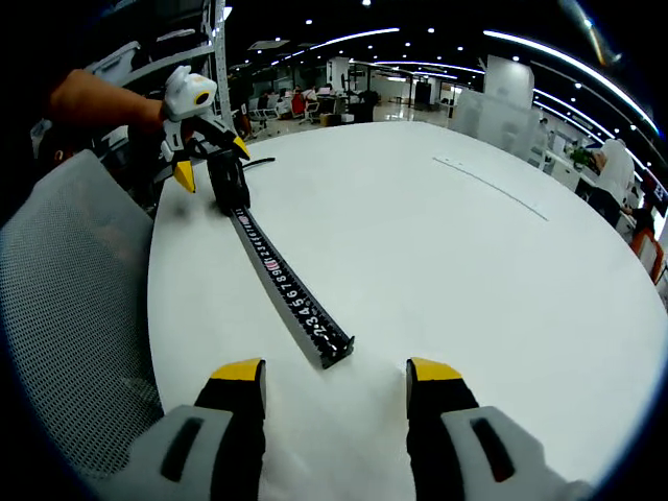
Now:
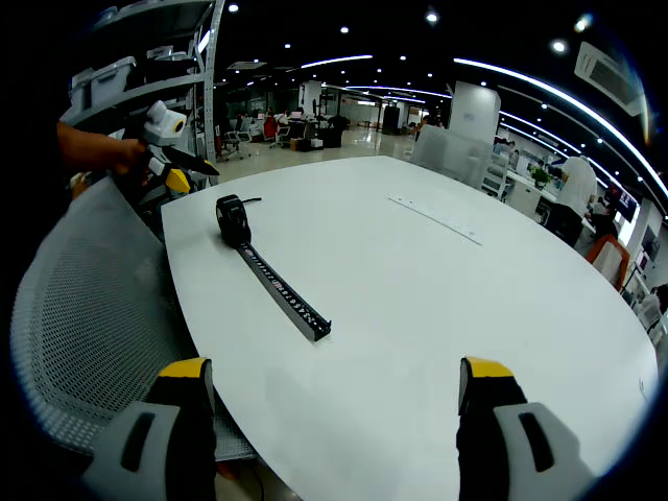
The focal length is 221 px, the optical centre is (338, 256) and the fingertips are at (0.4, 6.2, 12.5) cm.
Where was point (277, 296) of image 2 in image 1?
[269, 285]
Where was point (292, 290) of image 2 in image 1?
[294, 275]
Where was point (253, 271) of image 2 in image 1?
[244, 247]
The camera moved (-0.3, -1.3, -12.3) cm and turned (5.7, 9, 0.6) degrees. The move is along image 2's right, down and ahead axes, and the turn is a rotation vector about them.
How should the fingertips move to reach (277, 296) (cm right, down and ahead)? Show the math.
Match in image 1: (269, 285)
Lens distortion: small
With the camera's turn undone = (269, 285) rotated by (-5.7, -9, -0.6) degrees = (227, 311)
Shift in x = 227 - 277 = -50 px
Pixels from centre = 227 - 338 = -111 px
Depth = (focal length * move right - pixels from centre * move ahead) / shift = (221 * (-0.3) - (-111) * (-12.3)) / (-50) = (-66.3 - 1365.3) / (-50) = -1431.6 / (-50) = 28.6 cm
Right of the camera: about -8.2 cm
Down from the camera: about 5.4 cm
From the fingertips = (right, down, depth) - fingertips = (-8.2, 5.4, 28.6) - (0.4, 6.2, 12.5) = (-8.6, -0.8, 16.1) cm
Between the fingers? no
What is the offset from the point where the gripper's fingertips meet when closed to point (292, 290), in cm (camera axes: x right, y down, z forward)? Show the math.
Match in image 1: (294, 275)
Lens distortion: small
With the camera's turn undone = (294, 275) rotated by (-5.7, -9, -0.6) degrees = (256, 300)
Shift in x = 256 - 292 = -36 px
Pixels from centre = 256 - 338 = -82 px
Depth = (focal length * move right - pixels from centre * move ahead) / shift = (221 * (-0.3) - (-82) * (-12.3)) / (-36) = (-66.3 - 1008.6) / (-36) = -1074.9 / (-36) = 29.9 cm
Right of the camera = (x - centre x) * depth / focal length = (292 - 338) * 29.9 / 221 = -6.2 cm
Down from the camera = (y - centre y) * depth / focal length = (290 - 256) * 29.9 / 221 = 4.6 cm
From the fingertips = (right, down, depth) - fingertips = (-6.2, 4.6, 29.9) - (0.4, 6.2, 12.5) = (-6.6, -1.6, 17.4) cm
Between the fingers? no
